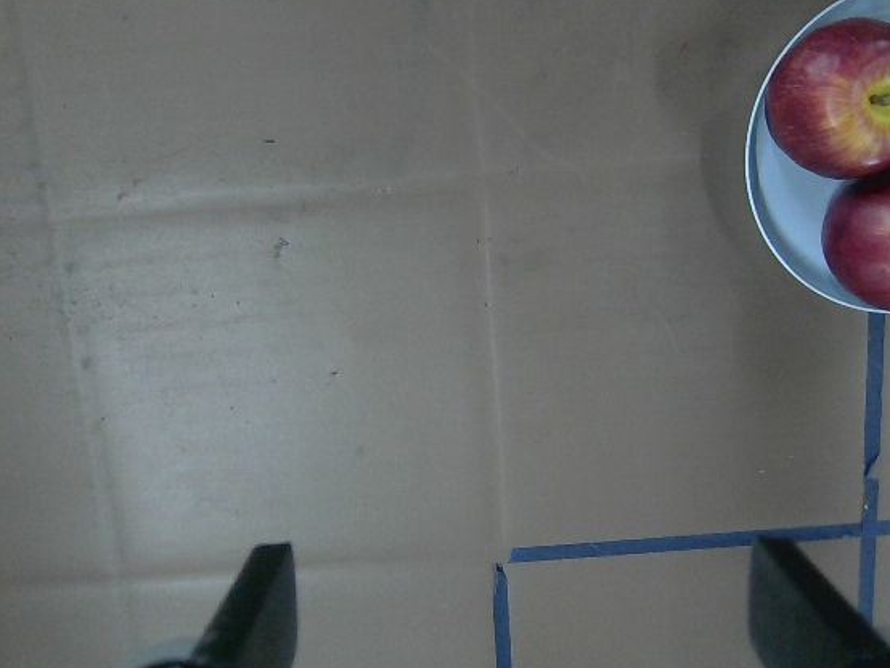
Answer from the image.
Relative to the gripper, the plate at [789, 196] is on the right.
Relative to the gripper, the apple at [853, 95] is on the right.
For the fingertips to be even with the apple at [853, 95], the arm must advance 20.9 centimetres.
The plate lies ahead of the gripper tips, along the gripper axis, by 27.3 centimetres.
From the hand camera's perspective, the plate is offset from the gripper centerline by 8.4 centimetres up.
